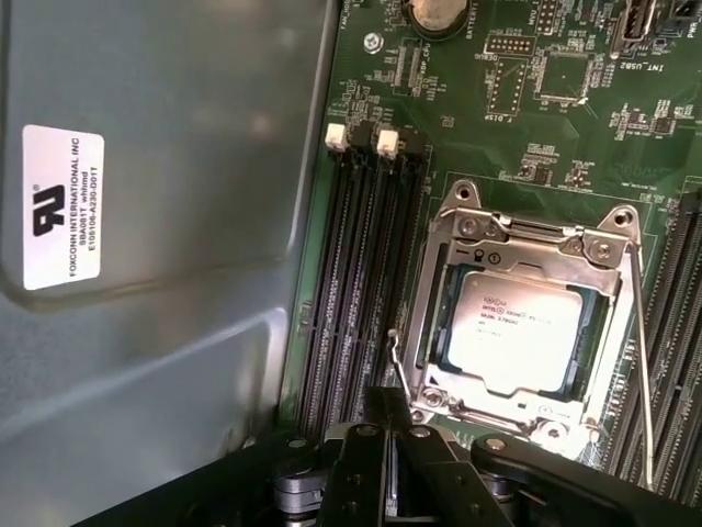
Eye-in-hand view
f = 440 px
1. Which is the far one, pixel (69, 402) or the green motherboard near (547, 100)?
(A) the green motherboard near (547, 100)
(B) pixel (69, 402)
(A) the green motherboard near (547, 100)
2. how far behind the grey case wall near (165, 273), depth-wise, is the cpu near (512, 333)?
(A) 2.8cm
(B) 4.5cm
(B) 4.5cm
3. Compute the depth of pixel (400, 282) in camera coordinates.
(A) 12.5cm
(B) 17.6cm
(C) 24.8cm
(B) 17.6cm
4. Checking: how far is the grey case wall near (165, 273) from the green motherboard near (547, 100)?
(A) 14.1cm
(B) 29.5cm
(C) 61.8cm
(A) 14.1cm
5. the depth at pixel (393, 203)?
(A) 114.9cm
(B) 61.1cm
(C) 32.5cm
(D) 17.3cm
(D) 17.3cm
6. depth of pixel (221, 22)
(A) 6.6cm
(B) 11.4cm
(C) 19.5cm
(B) 11.4cm
